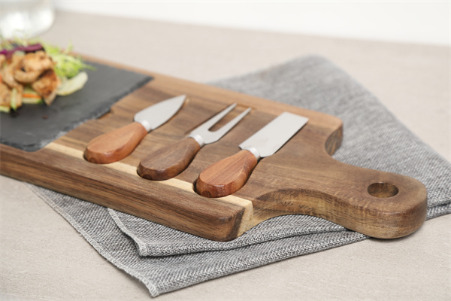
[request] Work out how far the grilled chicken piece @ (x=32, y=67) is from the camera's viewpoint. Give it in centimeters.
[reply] 66.4 cm.
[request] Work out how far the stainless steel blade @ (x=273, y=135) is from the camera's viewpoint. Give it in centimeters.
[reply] 61.7 cm.
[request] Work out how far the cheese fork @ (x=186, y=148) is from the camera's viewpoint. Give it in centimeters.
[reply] 59.0 cm.
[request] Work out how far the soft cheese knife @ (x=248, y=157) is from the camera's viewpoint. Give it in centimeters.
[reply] 57.8 cm.
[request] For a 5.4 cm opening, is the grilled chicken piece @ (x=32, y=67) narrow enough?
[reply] Yes.
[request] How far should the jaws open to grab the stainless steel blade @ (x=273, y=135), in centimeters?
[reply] 2.1 cm.
